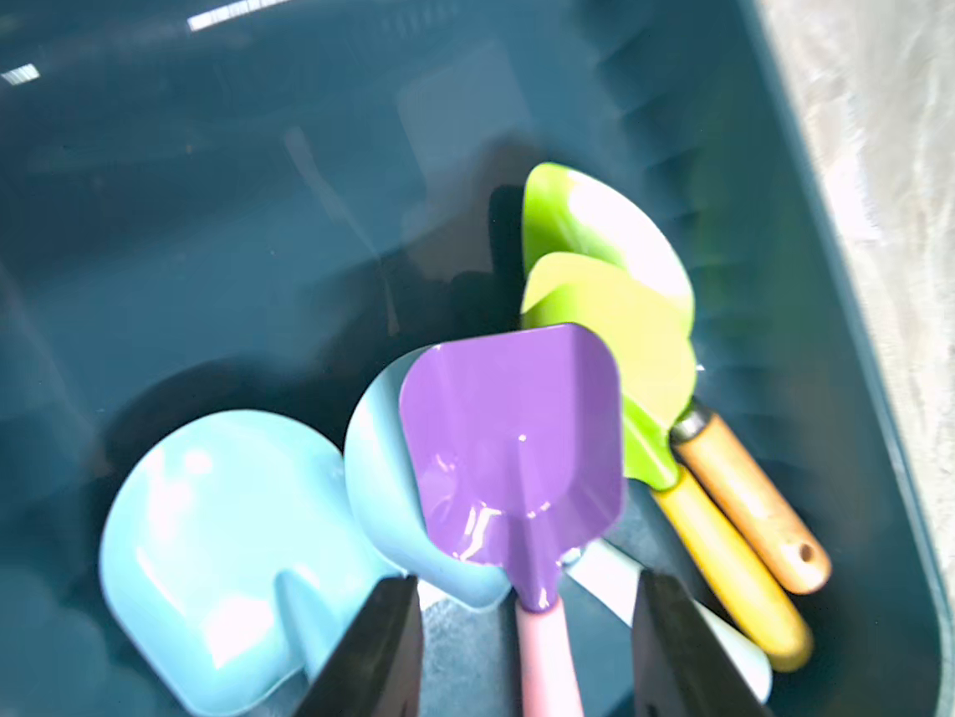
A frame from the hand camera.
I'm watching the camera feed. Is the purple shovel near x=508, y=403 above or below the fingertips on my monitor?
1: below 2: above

2

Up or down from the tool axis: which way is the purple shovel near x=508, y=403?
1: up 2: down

2

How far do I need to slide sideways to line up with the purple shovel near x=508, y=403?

Left 0.5 centimeters

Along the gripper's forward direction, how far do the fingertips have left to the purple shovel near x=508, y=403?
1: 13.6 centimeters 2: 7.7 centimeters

2

